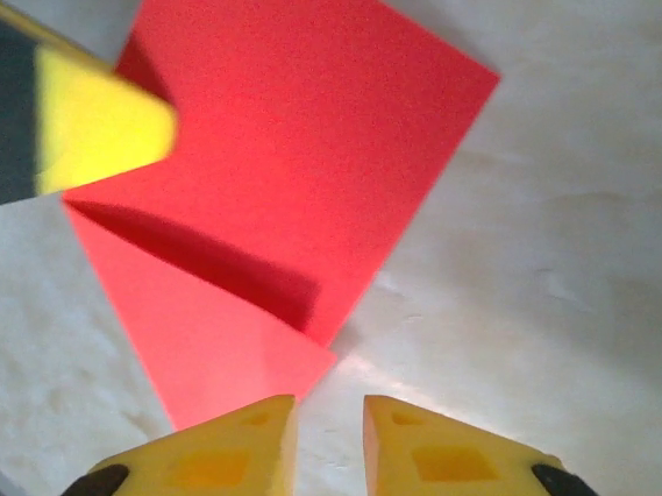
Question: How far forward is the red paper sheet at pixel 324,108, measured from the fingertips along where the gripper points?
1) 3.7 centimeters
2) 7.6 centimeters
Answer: 2

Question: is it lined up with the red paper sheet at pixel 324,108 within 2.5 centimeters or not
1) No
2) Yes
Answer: 1

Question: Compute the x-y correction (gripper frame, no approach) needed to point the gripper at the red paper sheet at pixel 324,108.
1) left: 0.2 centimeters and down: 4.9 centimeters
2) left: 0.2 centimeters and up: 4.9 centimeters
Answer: 2

